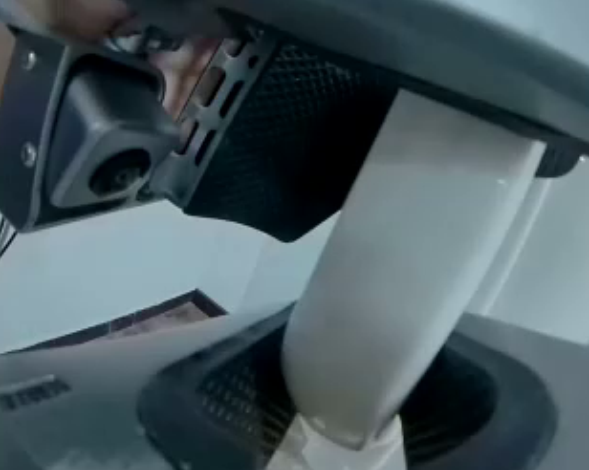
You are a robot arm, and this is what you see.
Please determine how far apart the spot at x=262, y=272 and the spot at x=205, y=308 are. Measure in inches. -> ~15.0in
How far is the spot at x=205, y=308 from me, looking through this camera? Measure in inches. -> ~57.9in
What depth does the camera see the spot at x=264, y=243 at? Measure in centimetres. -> ~130.3cm
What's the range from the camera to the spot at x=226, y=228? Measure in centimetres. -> ~137.4cm
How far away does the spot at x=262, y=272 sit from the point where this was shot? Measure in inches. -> ~52.2in
